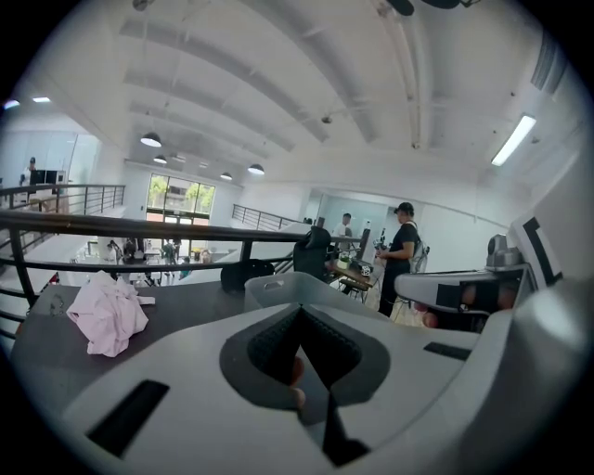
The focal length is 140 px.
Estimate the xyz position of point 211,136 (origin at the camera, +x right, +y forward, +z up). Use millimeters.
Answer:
(-3032, 3753, 3407)

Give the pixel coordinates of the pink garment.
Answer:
(109, 315)

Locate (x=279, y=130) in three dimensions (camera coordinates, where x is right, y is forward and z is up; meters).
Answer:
(-0.608, 3.734, 3.282)

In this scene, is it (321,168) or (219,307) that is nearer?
(219,307)

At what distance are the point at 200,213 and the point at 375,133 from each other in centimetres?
728.5

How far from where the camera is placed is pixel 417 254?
129.8cm

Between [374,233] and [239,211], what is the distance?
5.923 m

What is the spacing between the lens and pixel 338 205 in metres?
5.548

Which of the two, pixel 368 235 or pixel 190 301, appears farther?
pixel 368 235

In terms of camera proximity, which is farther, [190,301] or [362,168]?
[362,168]

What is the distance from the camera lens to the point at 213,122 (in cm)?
318.0

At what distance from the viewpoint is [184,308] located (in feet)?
1.326

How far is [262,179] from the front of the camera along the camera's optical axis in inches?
221.79

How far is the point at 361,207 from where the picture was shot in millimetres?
4995

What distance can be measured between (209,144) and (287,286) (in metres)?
6.215

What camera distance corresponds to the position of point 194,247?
531.1 cm

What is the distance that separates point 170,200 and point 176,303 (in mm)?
6975

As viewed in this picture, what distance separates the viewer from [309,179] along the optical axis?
14.302 ft
